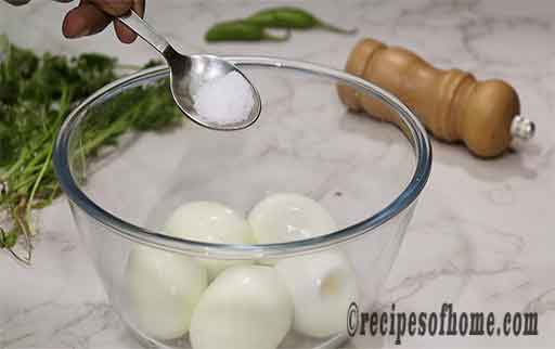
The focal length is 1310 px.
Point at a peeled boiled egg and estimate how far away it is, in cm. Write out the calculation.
Position in the image: (164, 291)
Edges: (156, 249), (172, 338)
Apparent span = √((172 - 156)² + (338 - 249)²) = 90 px
Physical span ≈ 4.4 cm
Depth = focal length · physical span / apparent span = 1310 · 4.4 / 90 = 64.0 cm
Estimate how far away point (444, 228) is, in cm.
76.6
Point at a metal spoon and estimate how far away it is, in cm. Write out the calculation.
Position in the image: (192, 75)
Edges: (123, 15), (249, 125)
Apparent span = √((249 - 123)² + (125 - 15)²) = 167 px
Physical span ≈ 8.9 cm
Depth = focal length · physical span / apparent span = 1310 · 8.9 / 167 = 69.8 cm
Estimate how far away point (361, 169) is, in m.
0.755
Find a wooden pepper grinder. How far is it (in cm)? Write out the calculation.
Position in the image: (438, 98)
Edges: (347, 63), (531, 134)
Apparent span = √((531 - 347)² + (134 - 63)²) = 197 px
Physical span ≈ 12.3 cm
Depth = focal length · physical span / apparent span = 1310 · 12.3 / 197 = 81.8 cm
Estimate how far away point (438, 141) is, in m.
0.845
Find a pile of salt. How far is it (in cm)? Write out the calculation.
Position in the image: (224, 100)
Edges: (196, 108), (252, 91)
Apparent span = √((252 - 196)² + (108 - 91)²) = 59 px
Physical span ≈ 3.1 cm
Depth = focal length · physical span / apparent span = 1310 · 3.1 / 59 = 68.8 cm
